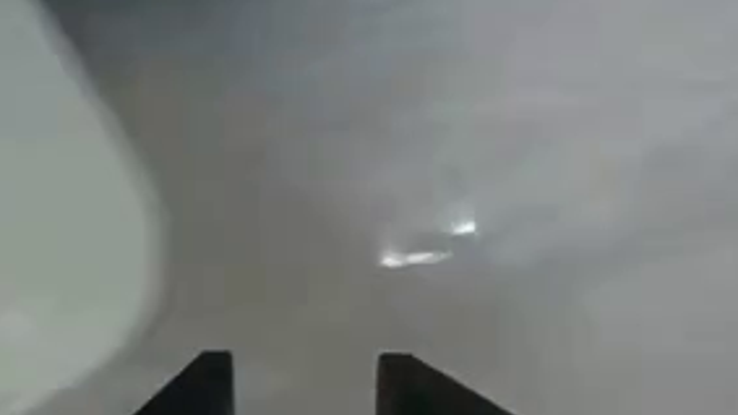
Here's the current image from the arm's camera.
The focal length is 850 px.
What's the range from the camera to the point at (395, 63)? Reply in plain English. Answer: About 24.0 cm.
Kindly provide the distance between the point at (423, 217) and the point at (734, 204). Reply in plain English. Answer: They're about 9.0 cm apart.
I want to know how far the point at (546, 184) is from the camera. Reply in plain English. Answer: About 25.0 cm from the camera.
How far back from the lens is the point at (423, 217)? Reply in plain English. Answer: The camera is 24.3 cm from the point at (423, 217).
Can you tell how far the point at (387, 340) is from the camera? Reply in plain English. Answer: Approximately 24.3 cm.
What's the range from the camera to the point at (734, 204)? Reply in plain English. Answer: The point at (734, 204) sits about 26.1 cm away.
